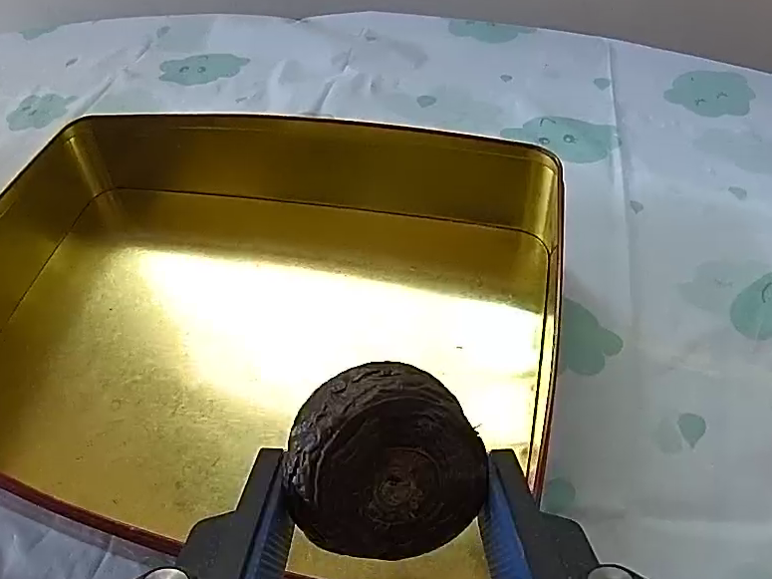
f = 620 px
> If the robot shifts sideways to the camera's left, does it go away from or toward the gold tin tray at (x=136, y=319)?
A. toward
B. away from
A.
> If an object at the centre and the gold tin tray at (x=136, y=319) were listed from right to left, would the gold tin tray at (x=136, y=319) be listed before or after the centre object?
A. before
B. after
B.
